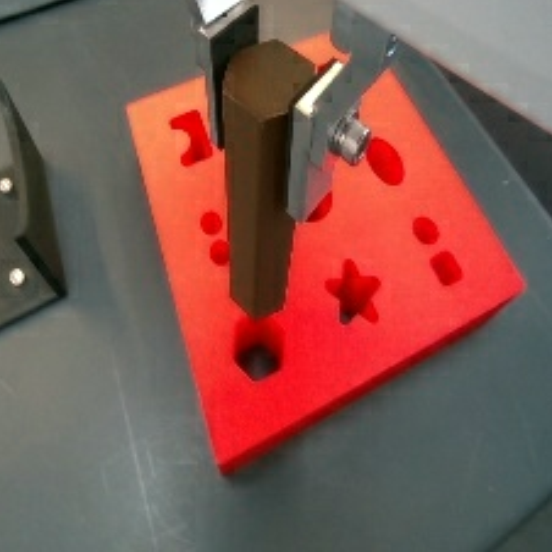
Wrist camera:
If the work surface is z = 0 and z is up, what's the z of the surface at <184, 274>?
Its height is 4.9 cm.
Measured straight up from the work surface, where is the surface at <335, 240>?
It's 4.9 cm up.
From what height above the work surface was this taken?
It's 28.4 cm up.
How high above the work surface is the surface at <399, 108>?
Its height is 4.9 cm.
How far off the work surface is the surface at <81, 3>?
It's 0.0 cm up.
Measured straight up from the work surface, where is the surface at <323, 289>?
It's 4.9 cm up.
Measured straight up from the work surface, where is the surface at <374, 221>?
It's 4.9 cm up.
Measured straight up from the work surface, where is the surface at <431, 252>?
It's 4.9 cm up.
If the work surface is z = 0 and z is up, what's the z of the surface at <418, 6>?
It's 24.2 cm up.
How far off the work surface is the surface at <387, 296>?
It's 4.9 cm up.
